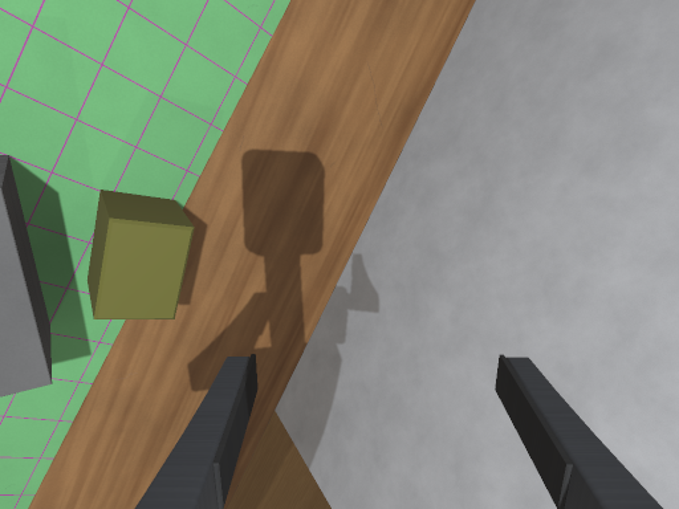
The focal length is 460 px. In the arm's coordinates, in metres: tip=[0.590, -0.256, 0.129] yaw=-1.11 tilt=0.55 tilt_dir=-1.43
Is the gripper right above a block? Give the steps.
Block: pixel (138, 256)
Going straight down, the gripper lands at: (226, 208)
Gap right in the picture: about -0.048 m
Gap up in the picture: about 0.004 m
Picture right, in the arm's axes = (cos(yaw), sin(yaw)) = (cos(-1.11), sin(-1.11)) = (0.445, -0.896)
Picture up, in the arm's axes = (-sin(yaw), cos(yaw)) = (0.896, 0.445)
Move = gap right * picture right + gap up * picture up = -0.048 * (0.445, -0.896) + 0.004 * (0.896, 0.445) = (-0.018, 0.045) m
Goal = tip + move = (0.590, -0.256) + (-0.018, 0.045) = (0.572, -0.211) m
Distance to move = sqrt((-0.018)^2 + 0.045^2) = 0.048 m
Lined up (within 0.02 m)? 0.048 >= 0.02, so no
